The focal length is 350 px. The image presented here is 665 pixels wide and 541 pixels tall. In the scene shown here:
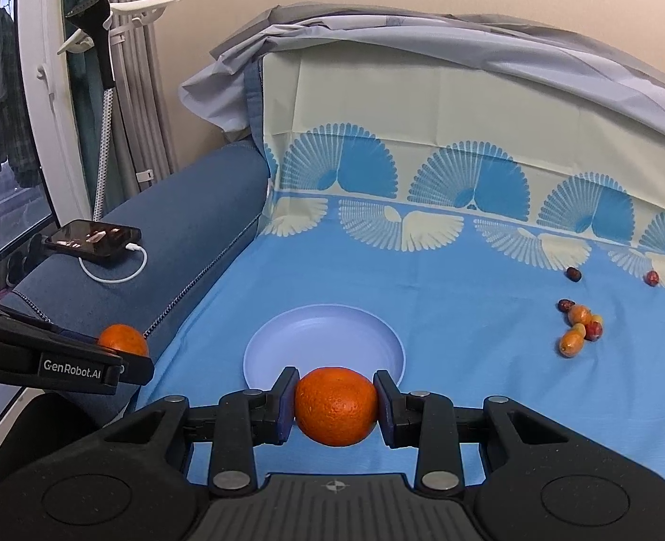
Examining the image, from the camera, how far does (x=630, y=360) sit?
0.392 m

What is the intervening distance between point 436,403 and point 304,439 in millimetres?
315

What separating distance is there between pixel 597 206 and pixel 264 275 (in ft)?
2.516

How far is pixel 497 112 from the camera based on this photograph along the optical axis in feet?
2.163

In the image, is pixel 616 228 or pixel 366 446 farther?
pixel 616 228

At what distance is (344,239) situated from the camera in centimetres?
73.3

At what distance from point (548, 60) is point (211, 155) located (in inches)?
31.47

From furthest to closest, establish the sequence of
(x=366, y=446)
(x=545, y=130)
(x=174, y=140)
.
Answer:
1. (x=174, y=140)
2. (x=545, y=130)
3. (x=366, y=446)

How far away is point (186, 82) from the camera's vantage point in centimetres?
74.8

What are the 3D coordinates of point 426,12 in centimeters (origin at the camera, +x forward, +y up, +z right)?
(68.7, 64.5, 22.8)

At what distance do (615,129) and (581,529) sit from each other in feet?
2.949

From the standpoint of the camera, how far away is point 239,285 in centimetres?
60.9

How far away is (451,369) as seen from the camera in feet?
1.420

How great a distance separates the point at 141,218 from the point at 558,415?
664 mm

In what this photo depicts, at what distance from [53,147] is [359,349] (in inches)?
46.45

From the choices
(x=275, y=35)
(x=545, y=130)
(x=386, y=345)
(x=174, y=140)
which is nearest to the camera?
(x=386, y=345)

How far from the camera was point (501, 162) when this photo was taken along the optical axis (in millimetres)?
698

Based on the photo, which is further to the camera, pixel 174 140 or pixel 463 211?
pixel 174 140

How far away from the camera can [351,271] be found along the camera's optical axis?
2.100 ft

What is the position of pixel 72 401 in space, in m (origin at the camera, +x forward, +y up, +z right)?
(0.328, -0.154, -0.322)

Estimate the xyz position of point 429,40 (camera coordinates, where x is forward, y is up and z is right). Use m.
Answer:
(0.616, 0.489, 0.200)

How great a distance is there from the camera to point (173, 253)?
50.8 cm

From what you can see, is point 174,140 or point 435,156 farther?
point 174,140
